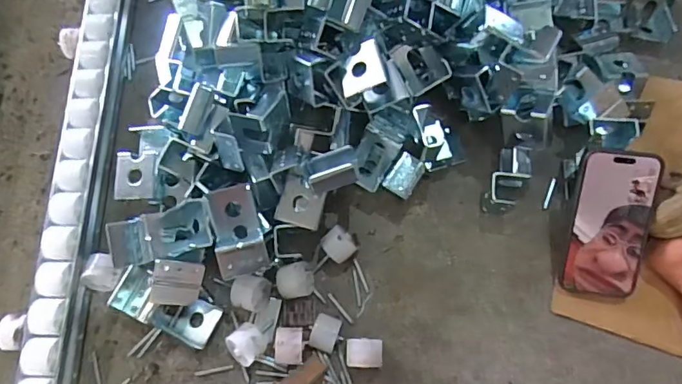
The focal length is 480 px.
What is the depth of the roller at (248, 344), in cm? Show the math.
Edge pixels: (232, 356), (261, 332)
Real size parallel to the image plane ≈ 3.8 cm
Apparent size = √((261 − 232)² + (356 − 332)²) = 38 px
Distance = focal length × real size ÷ apparent size = 480 × 3.8 ÷ 38 = 48.0 cm
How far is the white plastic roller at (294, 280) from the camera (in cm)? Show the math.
Edge pixels: (275, 280), (314, 280)
Real size parallel to the image plane ≈ 4.0 cm
Apparent size = 314 − 275 = 39 px
Distance = focal length × real size ÷ apparent size = 480 × 4.0 ÷ 39 = 49.2 cm
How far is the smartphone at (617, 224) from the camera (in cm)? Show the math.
Edge pixels: (627, 151), (600, 295)
Real size parallel to the image plane ≈ 14.5 cm
Apparent size = √((627 − 600)² + (295 − 151)²) = 147 px
Distance = focal length × real size ÷ apparent size = 480 × 14.5 ÷ 147 = 47.3 cm
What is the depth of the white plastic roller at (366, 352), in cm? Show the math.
Edge pixels: (345, 352), (382, 352)
Real size parallel to the image plane ≈ 3.6 cm
Apparent size = 382 − 345 = 37 px
Distance = focal length × real size ÷ apparent size = 480 × 3.6 ÷ 37 = 46.7 cm
